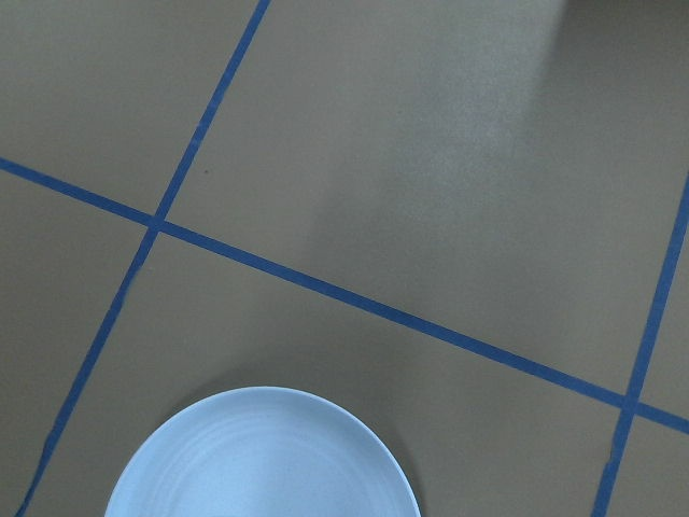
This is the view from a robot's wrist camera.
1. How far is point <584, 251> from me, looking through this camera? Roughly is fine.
It's about 16 in away.
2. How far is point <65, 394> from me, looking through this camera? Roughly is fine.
It's about 16 in away.
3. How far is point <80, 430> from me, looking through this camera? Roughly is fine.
It's about 15 in away.
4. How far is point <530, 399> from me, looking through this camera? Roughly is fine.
It's about 15 in away.
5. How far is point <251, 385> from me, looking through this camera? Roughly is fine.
It's about 16 in away.
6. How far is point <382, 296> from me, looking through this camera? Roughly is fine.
It's about 16 in away.
